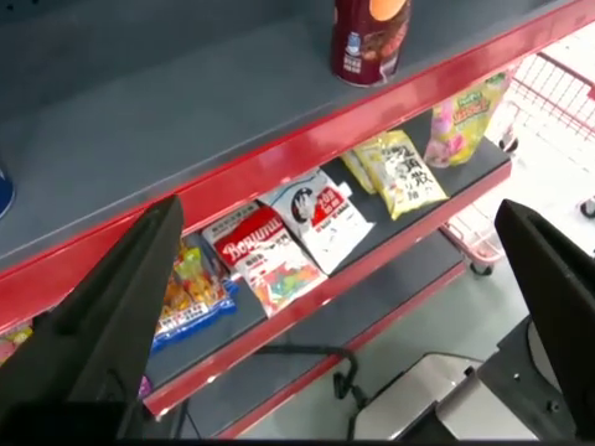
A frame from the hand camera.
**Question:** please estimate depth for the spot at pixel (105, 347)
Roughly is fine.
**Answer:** 8 centimeters

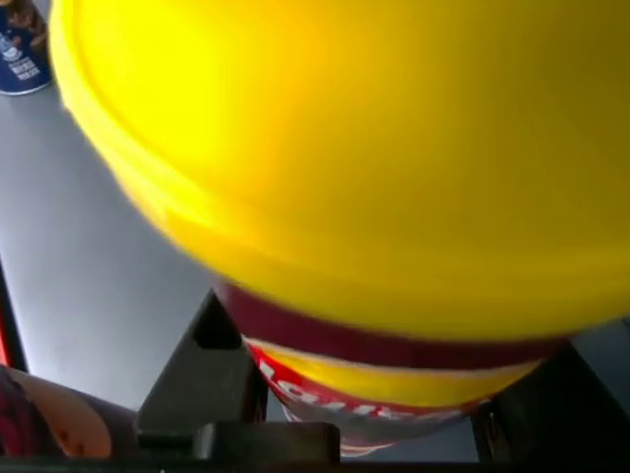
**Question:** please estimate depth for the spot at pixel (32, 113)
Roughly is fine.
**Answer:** 36 centimeters

